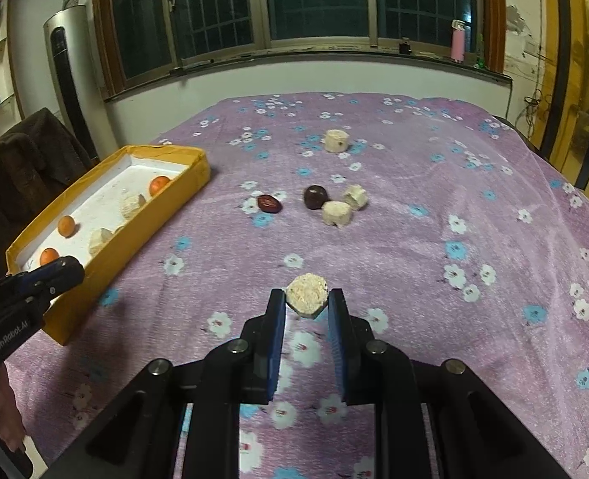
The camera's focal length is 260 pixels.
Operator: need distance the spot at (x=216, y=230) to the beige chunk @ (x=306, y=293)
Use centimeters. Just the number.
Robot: 17.2
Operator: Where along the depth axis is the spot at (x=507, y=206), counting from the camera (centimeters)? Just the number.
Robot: 23.4
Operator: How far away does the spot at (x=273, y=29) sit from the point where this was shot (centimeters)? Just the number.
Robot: 109.0
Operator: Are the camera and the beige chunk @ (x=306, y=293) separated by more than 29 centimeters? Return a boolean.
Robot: False
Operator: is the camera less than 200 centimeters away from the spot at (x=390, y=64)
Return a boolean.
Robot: True
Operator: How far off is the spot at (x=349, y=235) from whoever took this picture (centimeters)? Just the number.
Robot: 23.7
